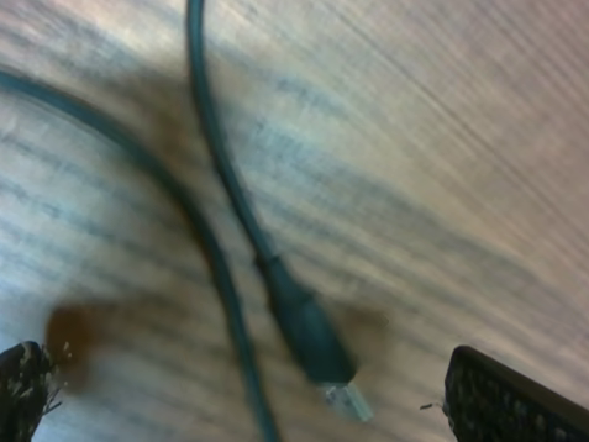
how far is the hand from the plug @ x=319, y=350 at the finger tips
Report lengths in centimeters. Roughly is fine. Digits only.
3
